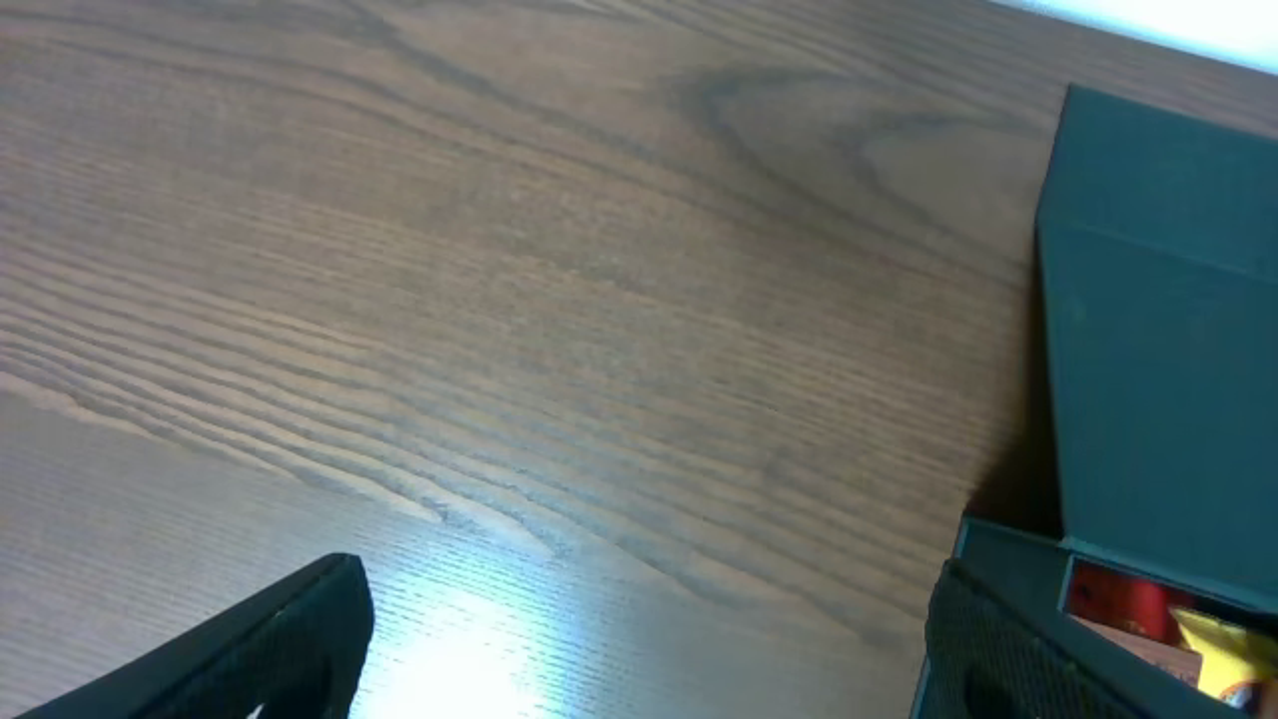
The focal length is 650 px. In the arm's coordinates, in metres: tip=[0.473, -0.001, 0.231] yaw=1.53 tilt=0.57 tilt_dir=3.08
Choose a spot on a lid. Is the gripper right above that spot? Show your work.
Lid: pixel (1161, 190)
Going straight down, the gripper lands at: (632, 480)
Gap right in the image ≈ 0.283 m
Gap up in the image ≈ 0.157 m
Image right, in the arm's axes = (cos(yaw), sin(yaw)) = (cos(1.53), sin(1.53)) = (0.041, 0.999)
Image up, in the arm's axes = (-sin(yaw), cos(yaw)) = (-0.999, 0.041)
Move = gap right × image right + gap up × image up = 0.283 × (0.041, 0.999) + 0.157 × (-0.999, 0.041) = (-0.145, 0.289) m
Goal = tip + move = (0.473, -0.001) + (-0.145, 0.289) = (0.328, 0.288) m
Distance to move = √((-0.145)² + 0.289²) = 0.323 m
Lined up (within 0.02 m)? 0.323 ≥ 0.02, so no
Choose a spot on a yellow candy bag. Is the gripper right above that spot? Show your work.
Yellow candy bag: pixel (1241, 652)
Going straight down, the gripper lands at: (632, 480)
Gap right in the image ≈ 0.275 m
Gap up in the image ≈ -0.071 m
Image right, in the arm's axes = (cos(yaw), sin(yaw)) = (cos(1.53), sin(1.53)) = (0.041, 0.999)
Image up, in the arm's axes = (-sin(yaw), cos(yaw)) = (-0.999, 0.041)
Move = gap right × image right + gap up × image up = 0.275 × (0.041, 0.999) + (-0.071) × (-0.999, 0.041) = (0.082, 0.272) m
Goal = tip + move = (0.473, -0.001) + (0.082, 0.272) = (0.555, 0.271) m
Distance to move = √(0.082² + 0.272²) = 0.284 m
Lined up (within 0.02 m)? 0.284 ≥ 0.02, so no
